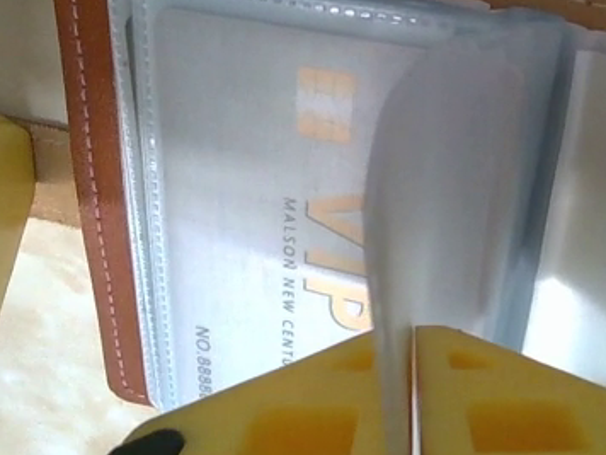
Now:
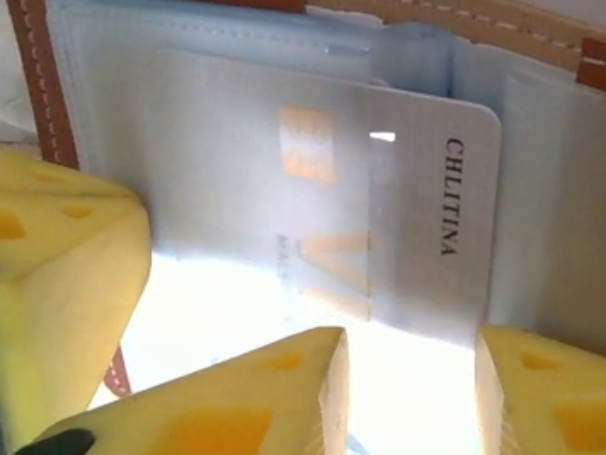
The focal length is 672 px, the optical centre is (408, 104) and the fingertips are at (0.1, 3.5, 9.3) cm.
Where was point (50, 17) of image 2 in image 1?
out of view
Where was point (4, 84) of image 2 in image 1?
[22, 64]
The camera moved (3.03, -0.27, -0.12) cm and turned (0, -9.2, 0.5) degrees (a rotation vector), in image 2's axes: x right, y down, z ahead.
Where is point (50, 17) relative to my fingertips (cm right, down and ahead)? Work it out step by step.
In image 1: out of view, so can't triangulate
Estimated depth: about 11.1 cm
Right of the camera = (x - centre x) * depth / focal length = (50 - 408) * 11.1 / 672 = -5.9 cm
Down from the camera = (y - centre y) * depth / focal length = (17 - 104) * 11.1 / 672 = -1.4 cm
From the fingertips = (right, down, depth) - fingertips = (-5.9, -1.4, 11.1) - (0.1, 3.5, 9.3) = (-6.0, -4.9, 1.8) cm
Would closing now pinch that exact spot? no
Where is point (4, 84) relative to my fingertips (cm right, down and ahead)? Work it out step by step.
In image 1: (22, 64)
Lens distortion: small
With the camera's turn undone = (22, 64) rotated by (0, 9.2, -0.5) degrees = (154, 70)
Disparity in x = 154 - 4 = 150 px
Pixels from centre = 154 - 408 = -254 px
Depth = (focal length * move right - pixels from centre * move ahead) / disparity = (672 * 3.03 - (-254) * (-0.12)) / 150 = (2036.16 - 30.48) / 150 = 2005.68 / 150 = 13.4 cm
Right of the camera = (x - centre x) * depth / focal length = (4 - 408) * 13.4 / 672 = -8.1 cm
Down from the camera = (y - centre y) * depth / focal length = (84 - 104) * 13.4 / 672 = -0.4 cm
From the fingertips = (right, down, depth) - fingertips = (-8.1, -0.4, 13.4) - (0.1, 3.5, 9.3) = (-8.2, -3.9, 4.1) cm
Would closing now pinch that exact spot? no
